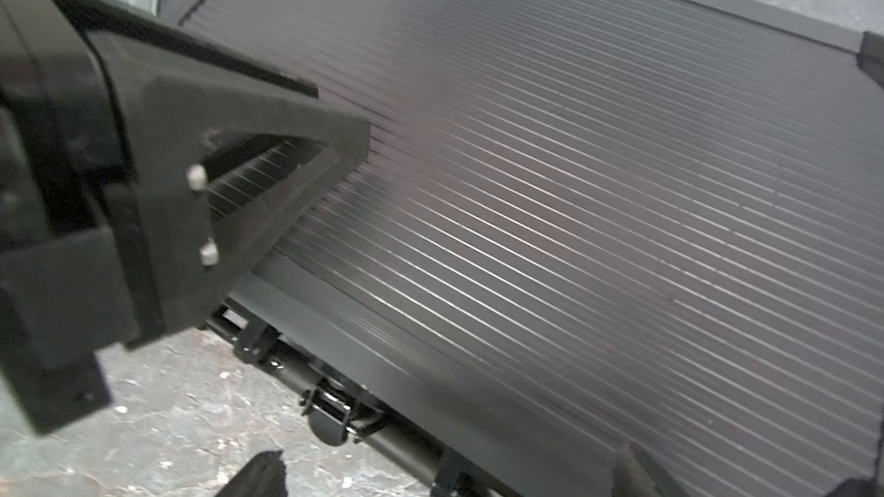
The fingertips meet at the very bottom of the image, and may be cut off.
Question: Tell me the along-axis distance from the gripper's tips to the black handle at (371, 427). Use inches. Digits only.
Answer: 1.9

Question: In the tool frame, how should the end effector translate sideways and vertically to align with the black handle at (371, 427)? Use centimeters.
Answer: 2.7 to the left and 3.9 down

